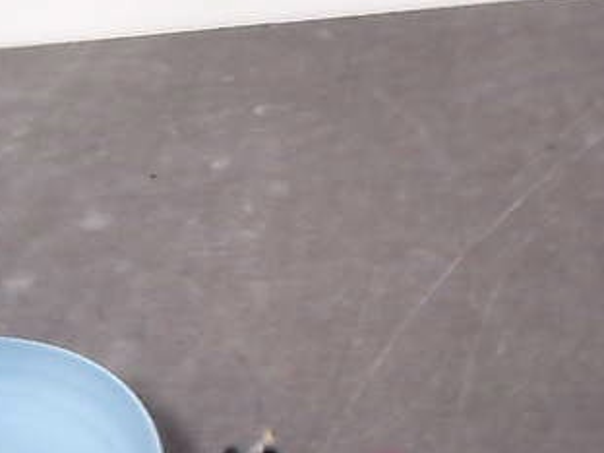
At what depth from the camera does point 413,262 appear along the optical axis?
1.331 ft

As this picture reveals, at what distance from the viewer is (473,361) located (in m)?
0.339

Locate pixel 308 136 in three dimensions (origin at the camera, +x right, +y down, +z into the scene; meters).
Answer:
(0.004, -0.055, 0.544)

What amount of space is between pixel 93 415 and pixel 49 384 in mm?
26

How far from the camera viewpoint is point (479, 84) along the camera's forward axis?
1.933 feet

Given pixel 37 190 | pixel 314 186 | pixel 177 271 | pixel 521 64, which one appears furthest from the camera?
pixel 521 64

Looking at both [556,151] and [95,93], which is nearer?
[556,151]

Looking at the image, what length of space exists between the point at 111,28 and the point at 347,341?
512 millimetres

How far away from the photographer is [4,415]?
325 mm

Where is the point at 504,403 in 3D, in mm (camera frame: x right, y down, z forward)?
(73, 64, 316)

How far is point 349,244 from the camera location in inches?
16.74

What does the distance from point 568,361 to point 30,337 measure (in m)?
0.227

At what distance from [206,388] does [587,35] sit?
437 millimetres

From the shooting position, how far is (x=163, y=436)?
1.041 feet

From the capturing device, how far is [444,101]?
0.569 metres

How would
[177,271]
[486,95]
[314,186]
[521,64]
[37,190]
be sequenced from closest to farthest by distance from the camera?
[177,271] → [314,186] → [37,190] → [486,95] → [521,64]

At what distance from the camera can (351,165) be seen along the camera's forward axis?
50.2cm

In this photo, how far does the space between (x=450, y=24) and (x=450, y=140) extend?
21.9cm

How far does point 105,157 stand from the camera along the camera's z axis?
0.546m

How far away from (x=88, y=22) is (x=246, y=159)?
33.0 cm

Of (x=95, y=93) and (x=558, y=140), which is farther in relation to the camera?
(x=95, y=93)

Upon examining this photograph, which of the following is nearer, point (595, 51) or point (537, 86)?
point (537, 86)

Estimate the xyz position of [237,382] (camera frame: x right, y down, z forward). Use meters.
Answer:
(-0.026, 0.062, 0.342)
